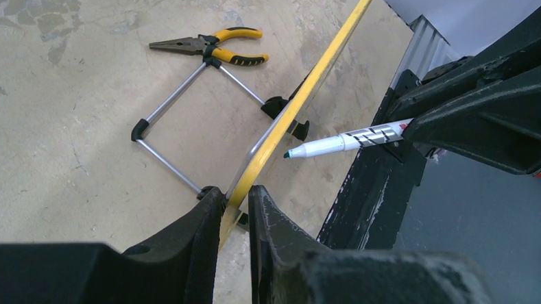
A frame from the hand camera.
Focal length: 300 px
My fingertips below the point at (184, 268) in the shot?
No.
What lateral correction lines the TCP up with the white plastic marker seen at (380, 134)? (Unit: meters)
That's 0.074 m to the right.
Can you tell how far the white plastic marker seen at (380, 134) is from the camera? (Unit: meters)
0.154 m from the camera.
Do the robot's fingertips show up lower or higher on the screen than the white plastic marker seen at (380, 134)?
In the photo, the robot's fingertips appear lower than the white plastic marker seen at (380, 134).
